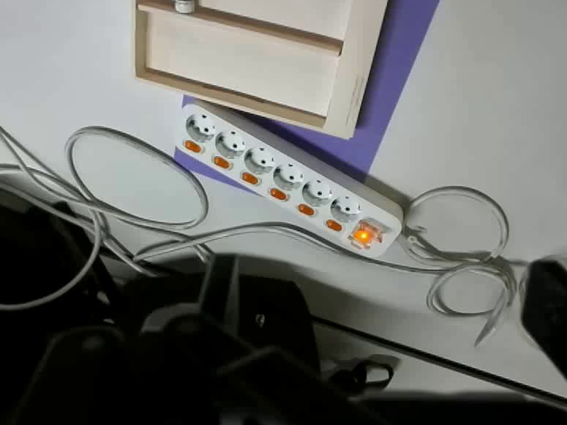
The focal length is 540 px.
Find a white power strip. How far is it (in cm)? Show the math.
Location: (350, 214)
Endpoints: (181, 116), (394, 240)
Apparent size = sqrt((394 - 181)^2 + (240 - 116)^2) = 246 px
Real size ≈ 31.3 cm
Distance from the camera = focal length * real size / apparent size = 540 * 31.3 / 246 = 68.7 cm
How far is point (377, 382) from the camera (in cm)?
85.5
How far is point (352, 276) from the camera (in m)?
0.787
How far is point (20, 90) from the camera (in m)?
0.749
